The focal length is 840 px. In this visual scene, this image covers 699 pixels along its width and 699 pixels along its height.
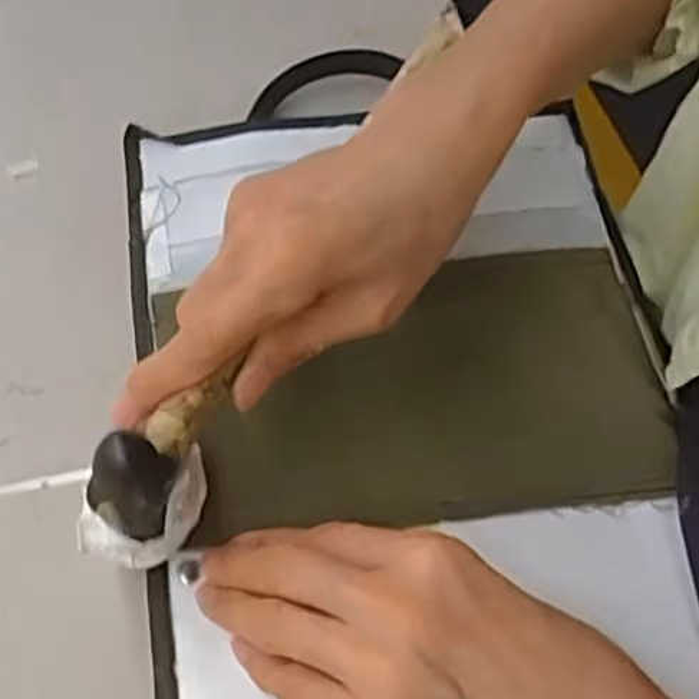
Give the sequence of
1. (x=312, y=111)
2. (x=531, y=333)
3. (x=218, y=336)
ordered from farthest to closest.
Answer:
1. (x=312, y=111)
2. (x=531, y=333)
3. (x=218, y=336)

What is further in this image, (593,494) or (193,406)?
(593,494)

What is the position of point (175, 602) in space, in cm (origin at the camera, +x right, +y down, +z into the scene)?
(-6.6, 9.6, 30.8)

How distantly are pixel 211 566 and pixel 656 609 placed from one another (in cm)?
16.9

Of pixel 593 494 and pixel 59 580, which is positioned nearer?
pixel 59 580

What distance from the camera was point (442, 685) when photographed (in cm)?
24.1

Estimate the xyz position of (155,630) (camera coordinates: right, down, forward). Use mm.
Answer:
(-72, 105, 302)

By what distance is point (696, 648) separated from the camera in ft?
1.069

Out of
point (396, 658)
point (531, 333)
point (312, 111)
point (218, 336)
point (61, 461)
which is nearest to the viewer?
point (396, 658)

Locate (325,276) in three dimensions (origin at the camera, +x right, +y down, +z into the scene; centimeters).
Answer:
(-1.0, -2.4, 29.1)

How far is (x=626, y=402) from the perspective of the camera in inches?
14.75

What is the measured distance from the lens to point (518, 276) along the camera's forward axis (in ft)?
1.335

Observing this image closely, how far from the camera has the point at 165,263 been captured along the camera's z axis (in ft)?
1.271

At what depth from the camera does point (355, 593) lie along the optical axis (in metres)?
0.257

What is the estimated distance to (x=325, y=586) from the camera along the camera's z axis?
26.2 cm

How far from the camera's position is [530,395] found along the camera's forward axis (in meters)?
0.379

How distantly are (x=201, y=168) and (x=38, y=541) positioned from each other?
0.200 meters

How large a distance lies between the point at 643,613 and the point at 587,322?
127 mm

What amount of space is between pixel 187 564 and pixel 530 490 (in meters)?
0.141

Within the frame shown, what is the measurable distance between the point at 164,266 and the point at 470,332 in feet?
0.470

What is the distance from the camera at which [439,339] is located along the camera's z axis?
39.2cm

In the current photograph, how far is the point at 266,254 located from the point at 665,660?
0.208m

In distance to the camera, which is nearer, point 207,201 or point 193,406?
point 193,406
